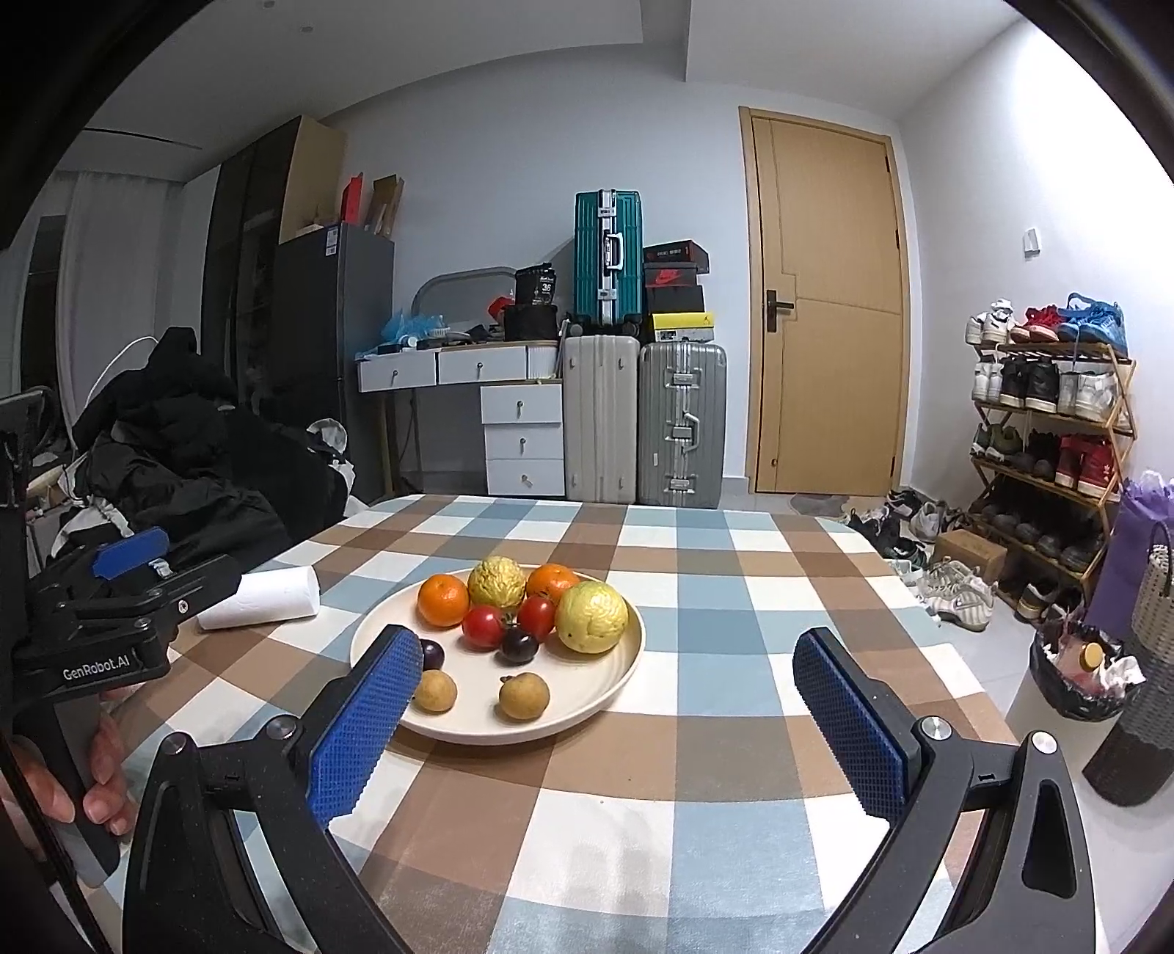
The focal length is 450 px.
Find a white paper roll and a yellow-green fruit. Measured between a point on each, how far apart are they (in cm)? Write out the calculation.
White paper roll: at (275, 594), depth ≈ 30.6 cm
Yellow-green fruit: at (593, 614), depth ≈ 29.7 cm
Gap across the image ≈ 27.7 cm
Depth gap = 30.6 - 29.7 = 0.9 cm
Distance = sqrt(gap across the image^2 + depth gap^2) = sqrt(27.7^2 + 0.9^2) = 27.7 cm
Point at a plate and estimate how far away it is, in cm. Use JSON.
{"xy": [585, 684], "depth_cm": 27.9}
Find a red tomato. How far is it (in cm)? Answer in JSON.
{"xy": [536, 614], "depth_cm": 31.8}
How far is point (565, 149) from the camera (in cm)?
209.2
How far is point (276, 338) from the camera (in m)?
1.893
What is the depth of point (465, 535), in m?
0.544
